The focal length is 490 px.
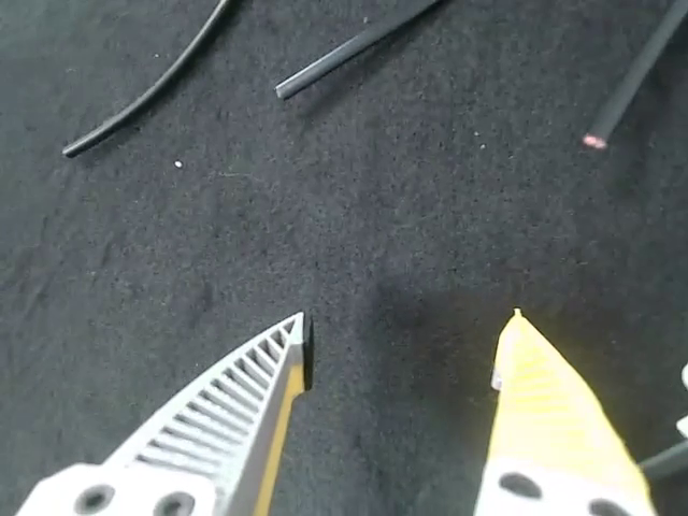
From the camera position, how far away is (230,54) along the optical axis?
0.166 m

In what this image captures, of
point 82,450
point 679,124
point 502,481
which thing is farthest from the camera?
point 82,450

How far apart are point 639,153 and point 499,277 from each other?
0.151 ft

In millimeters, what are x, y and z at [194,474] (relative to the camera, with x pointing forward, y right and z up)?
(76, -22, -35)

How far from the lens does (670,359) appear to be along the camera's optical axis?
11.7 centimetres

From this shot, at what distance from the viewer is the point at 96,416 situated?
17.0 cm

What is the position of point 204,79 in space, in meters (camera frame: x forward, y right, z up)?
(0.169, -0.044, 0.060)

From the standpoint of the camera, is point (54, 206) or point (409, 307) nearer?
point (409, 307)

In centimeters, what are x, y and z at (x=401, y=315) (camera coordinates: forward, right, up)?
(13.9, 2.0, -1.8)

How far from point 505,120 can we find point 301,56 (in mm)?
67

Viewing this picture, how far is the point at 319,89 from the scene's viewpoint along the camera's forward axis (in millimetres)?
154

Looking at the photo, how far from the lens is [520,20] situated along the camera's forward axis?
0.136 meters

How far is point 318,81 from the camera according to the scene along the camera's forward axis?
154 millimetres

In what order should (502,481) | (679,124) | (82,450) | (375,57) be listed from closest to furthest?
(502,481), (679,124), (375,57), (82,450)

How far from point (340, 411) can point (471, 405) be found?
37 millimetres

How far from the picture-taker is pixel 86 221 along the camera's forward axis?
180 mm

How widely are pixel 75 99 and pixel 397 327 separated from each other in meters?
0.149

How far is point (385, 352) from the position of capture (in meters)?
0.139

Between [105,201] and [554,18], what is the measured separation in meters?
0.156

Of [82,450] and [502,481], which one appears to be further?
[82,450]

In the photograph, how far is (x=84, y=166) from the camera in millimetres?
183

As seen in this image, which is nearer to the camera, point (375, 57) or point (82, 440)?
point (375, 57)

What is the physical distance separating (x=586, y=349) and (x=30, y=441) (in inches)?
7.39
